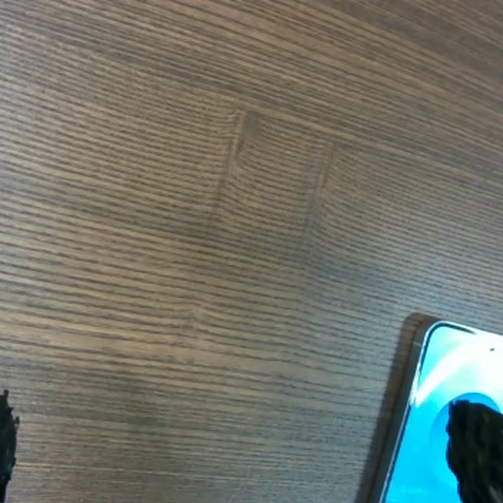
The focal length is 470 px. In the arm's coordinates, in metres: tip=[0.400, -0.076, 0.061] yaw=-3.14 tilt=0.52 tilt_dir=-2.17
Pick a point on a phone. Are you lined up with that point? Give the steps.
Phone: pixel (470, 364)
Spot straight below the gripper: (174, 345)
Offset right in the picture ≈ 0.127 m
Offset up in the picture ≈ -0.014 m
Picture right, in the arm's axes = (cos(yaw), sin(yaw)) = (cos(-3.14), sin(-3.14)) = (-1.000, -0.002)
Picture up, in the arm's axes = (-sin(yaw), cos(yaw)) = (0.002, -1.000)
Move = offset right · picture right + offset up · picture up = 0.127 · (-1.000, -0.002) + (-0.014) · (0.002, -1.000) = (-0.127, 0.014) m
Goal = tip + move = (0.400, -0.076) + (-0.127, 0.014) = (0.273, -0.062) m
Distance to move = √((-0.127)² + 0.014²) = 0.128 m
Lined up (within 0.02 m)? 0.128 ≥ 0.02, so no
